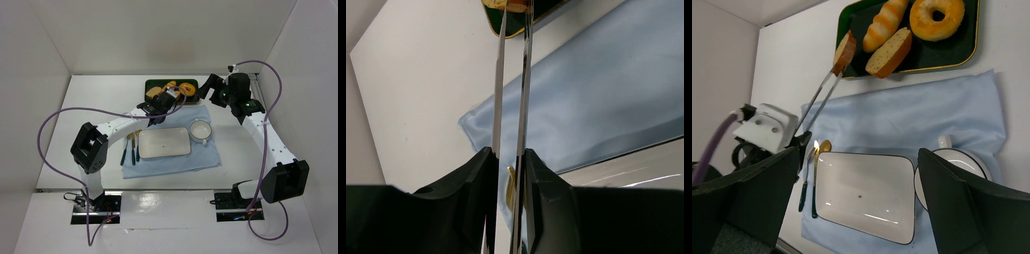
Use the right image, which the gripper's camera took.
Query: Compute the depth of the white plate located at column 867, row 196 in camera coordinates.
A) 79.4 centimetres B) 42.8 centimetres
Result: B
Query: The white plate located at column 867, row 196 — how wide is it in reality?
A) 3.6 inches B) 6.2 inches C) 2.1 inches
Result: B
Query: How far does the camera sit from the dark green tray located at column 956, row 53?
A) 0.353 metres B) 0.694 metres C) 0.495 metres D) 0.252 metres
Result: A
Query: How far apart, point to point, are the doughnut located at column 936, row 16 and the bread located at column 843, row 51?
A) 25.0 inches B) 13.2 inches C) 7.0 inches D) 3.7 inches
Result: C
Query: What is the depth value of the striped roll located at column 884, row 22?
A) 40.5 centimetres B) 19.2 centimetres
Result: A
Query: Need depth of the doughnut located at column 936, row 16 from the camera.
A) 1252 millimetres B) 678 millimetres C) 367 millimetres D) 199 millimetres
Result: C
